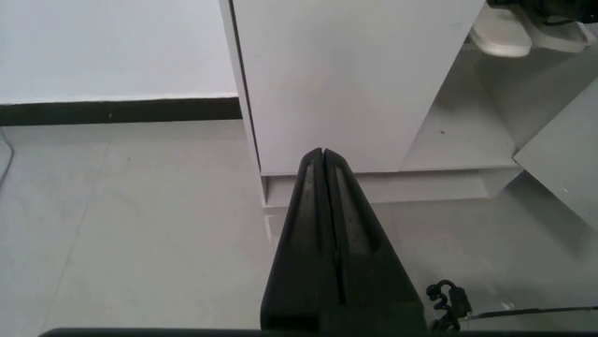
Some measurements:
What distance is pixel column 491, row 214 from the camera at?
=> Maybe 60.6 cm.
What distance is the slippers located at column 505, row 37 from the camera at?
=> Maybe 32.7 cm.
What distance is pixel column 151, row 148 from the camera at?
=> Maybe 66.9 cm.
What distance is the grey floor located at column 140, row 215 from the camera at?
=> Maybe 58.7 cm.
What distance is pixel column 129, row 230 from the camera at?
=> Maybe 57.1 cm.
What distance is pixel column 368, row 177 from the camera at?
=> Maybe 62.3 cm.
